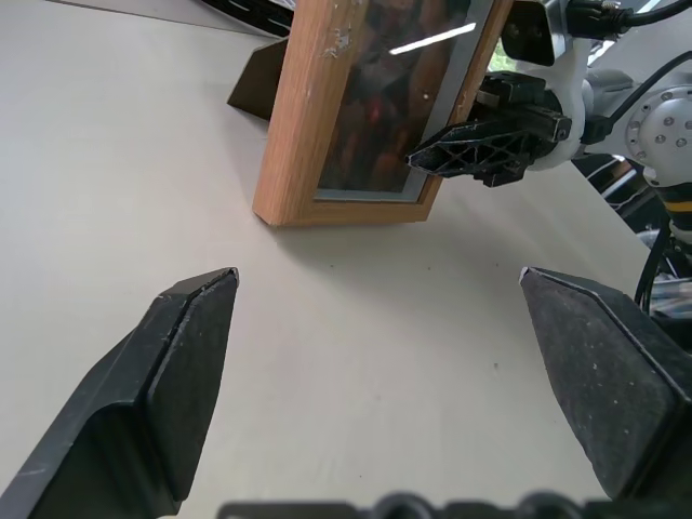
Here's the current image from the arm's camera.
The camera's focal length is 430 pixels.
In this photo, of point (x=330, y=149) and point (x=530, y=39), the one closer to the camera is point (x=330, y=149).
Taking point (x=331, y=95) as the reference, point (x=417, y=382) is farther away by 1.2 inches.
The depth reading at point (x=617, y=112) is 11.1 inches.
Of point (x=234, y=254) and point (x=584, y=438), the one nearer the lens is point (x=584, y=438).
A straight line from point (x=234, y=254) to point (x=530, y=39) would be 8.1 inches long.
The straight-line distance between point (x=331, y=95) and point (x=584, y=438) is 6.4 inches.
